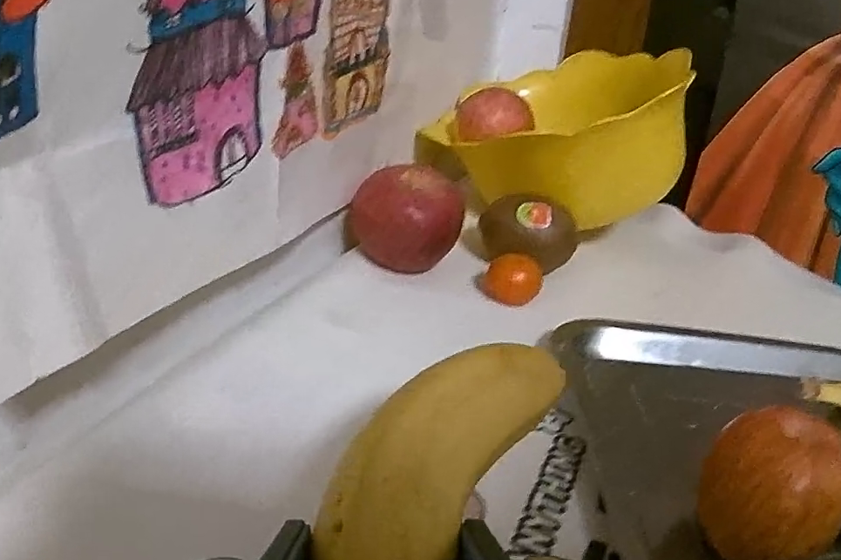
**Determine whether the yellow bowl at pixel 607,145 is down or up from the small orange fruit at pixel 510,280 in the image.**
up

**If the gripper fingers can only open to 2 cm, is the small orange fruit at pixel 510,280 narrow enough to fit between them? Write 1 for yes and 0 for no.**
0

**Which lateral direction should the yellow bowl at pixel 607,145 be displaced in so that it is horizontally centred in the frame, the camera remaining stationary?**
left

